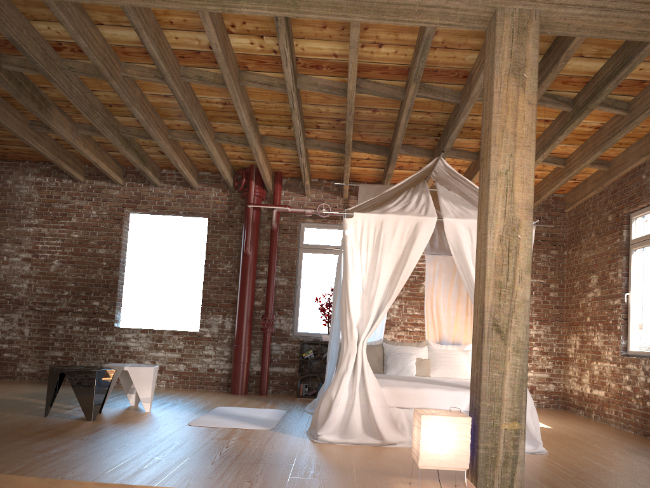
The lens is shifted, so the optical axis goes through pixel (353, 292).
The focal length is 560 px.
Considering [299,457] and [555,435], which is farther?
[555,435]

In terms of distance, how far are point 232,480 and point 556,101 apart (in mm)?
4784

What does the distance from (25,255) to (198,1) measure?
642 cm

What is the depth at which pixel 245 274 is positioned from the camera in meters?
8.34

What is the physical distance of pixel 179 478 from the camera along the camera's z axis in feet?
11.5

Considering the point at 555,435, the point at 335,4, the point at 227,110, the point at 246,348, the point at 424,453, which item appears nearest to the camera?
the point at 424,453

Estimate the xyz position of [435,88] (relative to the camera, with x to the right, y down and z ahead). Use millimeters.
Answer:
(836, -2082, 5708)

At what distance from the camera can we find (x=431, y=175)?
232 inches

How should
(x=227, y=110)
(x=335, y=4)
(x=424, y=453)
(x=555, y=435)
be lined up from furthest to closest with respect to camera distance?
(x=227, y=110) → (x=555, y=435) → (x=335, y=4) → (x=424, y=453)

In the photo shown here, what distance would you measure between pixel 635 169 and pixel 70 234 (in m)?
8.03

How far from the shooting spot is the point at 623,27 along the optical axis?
3.78m

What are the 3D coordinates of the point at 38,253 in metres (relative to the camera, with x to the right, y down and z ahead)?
(-4.83, -0.59, 8.60)

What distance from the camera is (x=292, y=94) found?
18.1 ft

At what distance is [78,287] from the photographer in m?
8.57

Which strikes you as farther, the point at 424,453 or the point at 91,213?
the point at 91,213

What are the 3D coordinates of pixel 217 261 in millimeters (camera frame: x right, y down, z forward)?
(-2099, -479, 8667)

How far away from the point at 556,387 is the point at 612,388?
5.20ft

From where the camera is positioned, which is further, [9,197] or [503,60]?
[9,197]

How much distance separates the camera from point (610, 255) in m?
7.37

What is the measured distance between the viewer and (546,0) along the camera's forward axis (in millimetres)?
3627

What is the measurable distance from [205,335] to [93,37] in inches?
183

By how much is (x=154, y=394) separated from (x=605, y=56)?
6672mm

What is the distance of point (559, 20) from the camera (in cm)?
374
